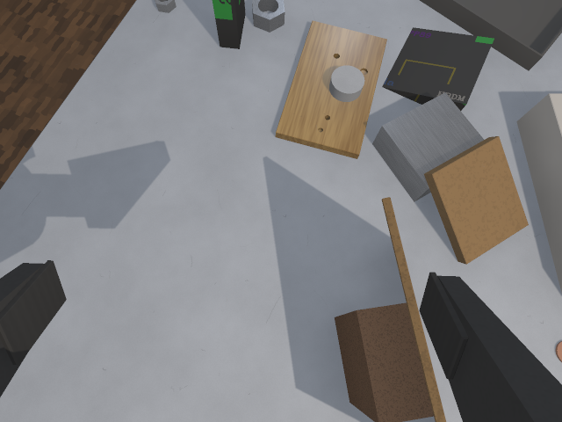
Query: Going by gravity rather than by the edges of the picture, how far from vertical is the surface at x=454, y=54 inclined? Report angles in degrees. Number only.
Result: 72
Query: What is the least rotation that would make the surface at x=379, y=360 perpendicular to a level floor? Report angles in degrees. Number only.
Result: 90
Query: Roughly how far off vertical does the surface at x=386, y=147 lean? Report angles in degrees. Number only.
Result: 0
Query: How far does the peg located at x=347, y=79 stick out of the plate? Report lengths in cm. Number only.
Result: 1.3
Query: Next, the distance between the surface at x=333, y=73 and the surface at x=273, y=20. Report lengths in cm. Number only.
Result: 9.0
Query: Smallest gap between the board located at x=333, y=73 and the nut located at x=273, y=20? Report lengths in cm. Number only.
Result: 2.8
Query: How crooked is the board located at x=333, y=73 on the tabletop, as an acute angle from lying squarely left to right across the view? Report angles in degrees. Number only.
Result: 74
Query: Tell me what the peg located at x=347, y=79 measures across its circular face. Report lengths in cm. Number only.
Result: 3.1
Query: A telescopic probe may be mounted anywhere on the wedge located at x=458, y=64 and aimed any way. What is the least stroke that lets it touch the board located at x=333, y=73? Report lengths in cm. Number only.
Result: 0.7
